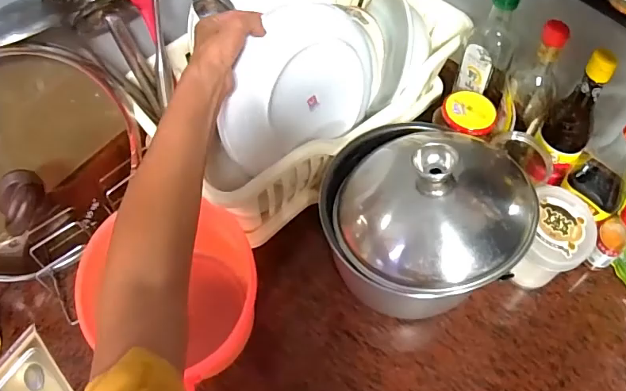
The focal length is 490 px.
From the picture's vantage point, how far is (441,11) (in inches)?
26.27

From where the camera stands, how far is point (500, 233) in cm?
45.3

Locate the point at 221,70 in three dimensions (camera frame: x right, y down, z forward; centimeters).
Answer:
(-8.7, -11.1, 43.0)

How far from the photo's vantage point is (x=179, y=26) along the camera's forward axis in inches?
23.92

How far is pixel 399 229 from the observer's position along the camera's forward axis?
0.49m

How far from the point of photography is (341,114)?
0.60 meters

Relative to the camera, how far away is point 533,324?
1.844 feet

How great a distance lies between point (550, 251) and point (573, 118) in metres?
0.17

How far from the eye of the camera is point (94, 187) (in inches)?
23.22

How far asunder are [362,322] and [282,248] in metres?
0.14

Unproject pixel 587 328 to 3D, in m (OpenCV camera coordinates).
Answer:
(0.353, 0.179, 0.552)

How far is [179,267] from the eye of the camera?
1.077 feet

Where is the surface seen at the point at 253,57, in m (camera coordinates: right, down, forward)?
(-0.067, -0.142, 0.497)

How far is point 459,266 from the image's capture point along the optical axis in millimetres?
474
